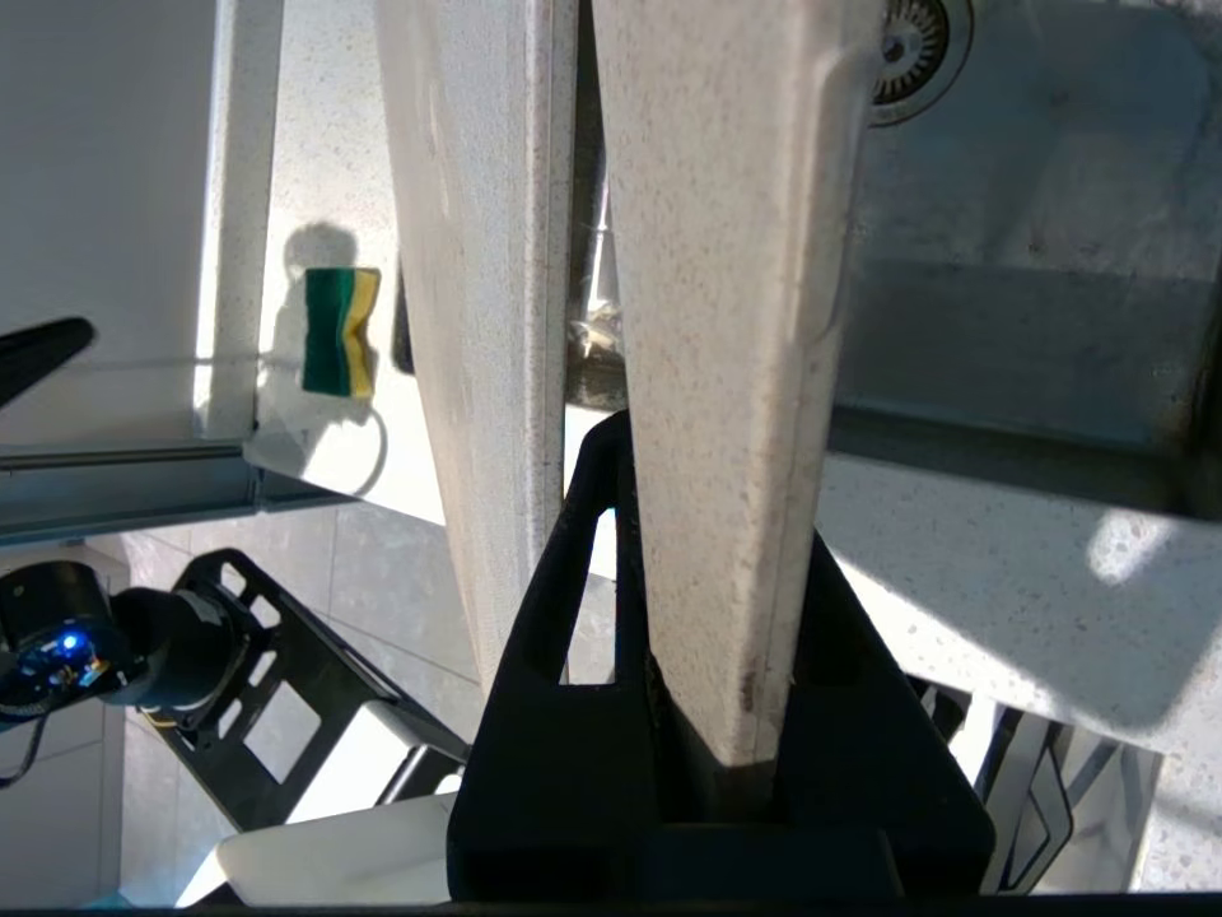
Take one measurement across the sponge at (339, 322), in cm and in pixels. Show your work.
Actual size ≈ 9.6 cm
Edge pixels: (336, 395), (342, 268)
Size in pixels = √((342 - 336)² + (395 - 268)²) = 127 px
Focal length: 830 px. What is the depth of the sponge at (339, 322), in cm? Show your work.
Distance = focal length × actual size / size in pixels = 830 × 9.6 / 127 = 62.7 cm
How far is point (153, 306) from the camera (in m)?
0.641
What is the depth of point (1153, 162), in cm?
50.4
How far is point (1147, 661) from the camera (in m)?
0.345
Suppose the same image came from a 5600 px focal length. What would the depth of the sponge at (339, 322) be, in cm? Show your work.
Distance = focal length × actual size / size in pixels = 5600 × 9.6 / 127 = 423.3 cm
